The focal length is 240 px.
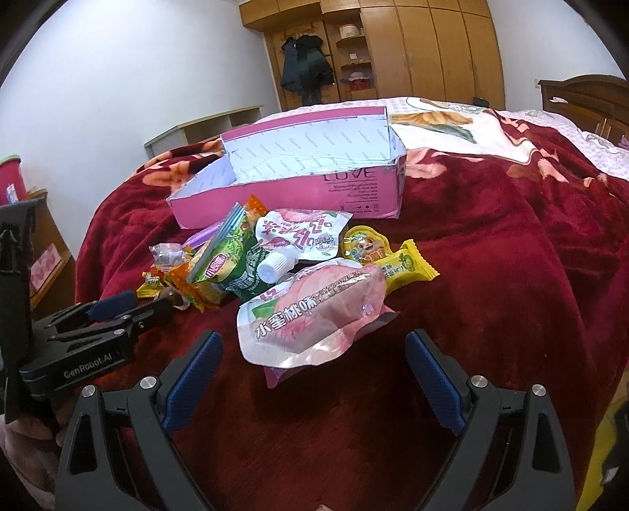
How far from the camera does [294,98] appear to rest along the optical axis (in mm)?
2933

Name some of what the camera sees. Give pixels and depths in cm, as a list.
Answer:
- peach pouch [314,314]: 10.5 cm
- green pack [232,267]: 14.3 cm
- yellow wrapper [409,265]: 14.6 cm
- white spouted pouch [298,239]: 17.2 cm
- dark red floral blanket [491,275]: 12.1 cm

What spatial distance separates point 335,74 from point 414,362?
3.579 m

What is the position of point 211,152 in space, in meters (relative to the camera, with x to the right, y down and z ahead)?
(-0.273, -0.296, 0.550)

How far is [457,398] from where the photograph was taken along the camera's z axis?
0.196 feet

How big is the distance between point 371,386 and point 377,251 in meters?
0.098

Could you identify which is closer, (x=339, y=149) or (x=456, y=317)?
(x=456, y=317)

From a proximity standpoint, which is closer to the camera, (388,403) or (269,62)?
(388,403)

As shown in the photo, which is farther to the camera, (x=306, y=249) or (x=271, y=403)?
(x=306, y=249)

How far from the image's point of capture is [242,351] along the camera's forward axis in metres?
0.098

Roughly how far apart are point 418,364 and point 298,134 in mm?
345

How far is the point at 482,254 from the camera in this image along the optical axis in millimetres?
137

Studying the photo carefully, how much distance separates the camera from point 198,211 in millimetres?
263

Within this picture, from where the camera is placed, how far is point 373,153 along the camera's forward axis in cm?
32.3

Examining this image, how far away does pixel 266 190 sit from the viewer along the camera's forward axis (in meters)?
0.220

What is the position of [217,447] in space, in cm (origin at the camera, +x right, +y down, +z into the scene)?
(-5.2, 9.7, 9.4)

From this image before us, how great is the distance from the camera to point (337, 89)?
2.675 metres

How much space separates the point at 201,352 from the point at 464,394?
0.100 metres
